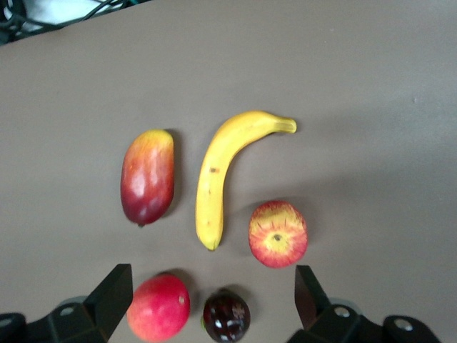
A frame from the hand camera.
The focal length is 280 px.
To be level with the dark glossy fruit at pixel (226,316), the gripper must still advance 0.156 m.
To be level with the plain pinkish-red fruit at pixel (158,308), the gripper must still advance 0.156 m.
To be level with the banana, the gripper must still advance 0.169 m.
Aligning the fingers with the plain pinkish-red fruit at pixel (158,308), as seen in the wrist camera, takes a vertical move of 0.112 m down.
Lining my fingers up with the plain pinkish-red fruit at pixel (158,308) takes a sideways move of 0.076 m left.
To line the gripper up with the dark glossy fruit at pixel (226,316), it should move 0.005 m right and 0.123 m down.
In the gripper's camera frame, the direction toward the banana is up.
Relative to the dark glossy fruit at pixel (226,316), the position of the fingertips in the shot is higher.
